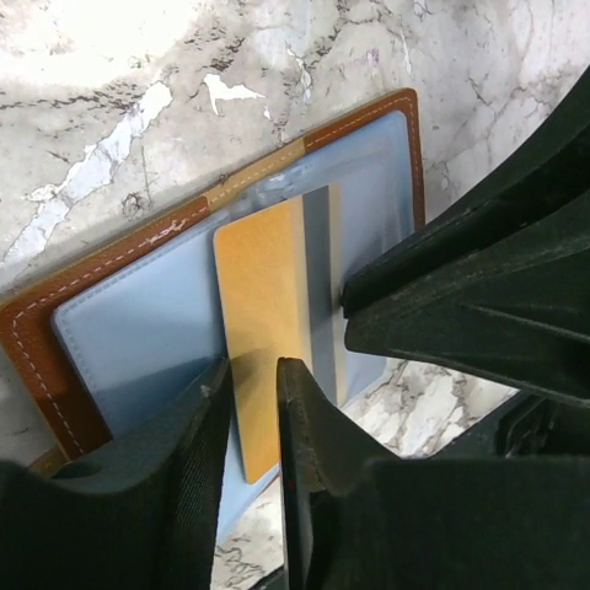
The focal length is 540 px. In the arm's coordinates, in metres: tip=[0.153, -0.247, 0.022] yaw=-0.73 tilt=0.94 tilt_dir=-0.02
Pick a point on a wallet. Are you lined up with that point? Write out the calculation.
Wallet: pixel (110, 331)
Where the gripper would land if it went straight down: (235, 360)
Offset right in the image ≈ -0.036 m
Offset up in the image ≈ 0.019 m
Image right, in the arm's axes = (cos(yaw), sin(yaw)) = (cos(-0.73), sin(-0.73)) = (0.745, -0.667)
Image up, in the arm's axes = (-sin(yaw), cos(yaw)) = (0.667, 0.745)
Move = offset right × image right + offset up × image up = -0.036 × (0.745, -0.667) + 0.019 × (0.667, 0.745) = (-0.014, 0.038) m
New position = tip + move = (0.153, -0.247) + (-0.014, 0.038) = (0.139, -0.209) m
Length of the move = √((-0.014)² + 0.038²) = 0.040 m
Lined up (within 0.02 m)? 0.040 ≥ 0.02, so no
